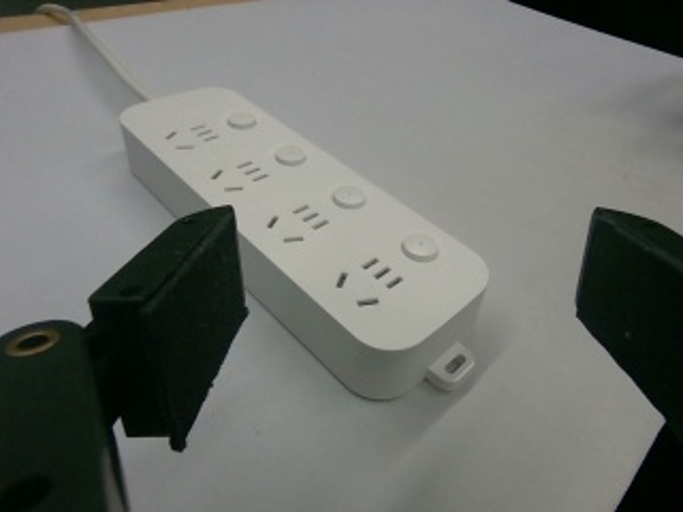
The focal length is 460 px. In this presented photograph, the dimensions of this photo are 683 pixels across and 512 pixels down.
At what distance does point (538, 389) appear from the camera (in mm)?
176

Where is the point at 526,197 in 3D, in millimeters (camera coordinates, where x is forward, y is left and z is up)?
(274, -112, 36)

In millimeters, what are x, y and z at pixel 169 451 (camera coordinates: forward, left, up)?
(155, 55, -64)

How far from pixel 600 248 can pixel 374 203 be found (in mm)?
124

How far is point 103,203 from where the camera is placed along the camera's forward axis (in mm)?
244

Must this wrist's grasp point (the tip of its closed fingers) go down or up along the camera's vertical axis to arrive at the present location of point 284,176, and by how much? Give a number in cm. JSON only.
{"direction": "up", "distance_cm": 3.9}

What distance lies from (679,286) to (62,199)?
0.866 ft

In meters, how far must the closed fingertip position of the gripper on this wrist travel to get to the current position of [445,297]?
0.062

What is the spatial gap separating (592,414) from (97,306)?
171mm

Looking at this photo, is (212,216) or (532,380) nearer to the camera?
(212,216)

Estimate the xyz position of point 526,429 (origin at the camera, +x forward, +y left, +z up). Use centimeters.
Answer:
(16.3, -6.7, -6.3)

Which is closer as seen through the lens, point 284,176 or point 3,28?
point 284,176

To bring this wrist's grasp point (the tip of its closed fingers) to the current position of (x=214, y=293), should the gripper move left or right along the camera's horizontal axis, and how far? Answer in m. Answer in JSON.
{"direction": "left", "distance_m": 0.044}

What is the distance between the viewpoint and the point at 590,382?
0.587 feet

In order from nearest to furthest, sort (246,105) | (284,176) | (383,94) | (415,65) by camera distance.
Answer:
(284,176) < (246,105) < (383,94) < (415,65)

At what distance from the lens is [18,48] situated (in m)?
0.376

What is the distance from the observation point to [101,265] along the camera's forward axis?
0.697 ft

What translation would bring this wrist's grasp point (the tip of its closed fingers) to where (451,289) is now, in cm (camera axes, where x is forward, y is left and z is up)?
(6.1, -2.3, -1.0)

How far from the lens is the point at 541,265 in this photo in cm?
22.9

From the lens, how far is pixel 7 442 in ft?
0.180

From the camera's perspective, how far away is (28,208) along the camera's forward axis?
23.9 cm

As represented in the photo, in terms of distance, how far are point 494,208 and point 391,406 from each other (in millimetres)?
144

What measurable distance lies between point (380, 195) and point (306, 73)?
216 millimetres

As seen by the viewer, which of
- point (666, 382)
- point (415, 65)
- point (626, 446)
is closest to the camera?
point (666, 382)

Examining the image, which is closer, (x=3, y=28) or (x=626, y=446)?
(x=626, y=446)

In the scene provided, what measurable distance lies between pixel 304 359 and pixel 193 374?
0.099 metres

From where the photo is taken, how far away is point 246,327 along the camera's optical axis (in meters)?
0.193
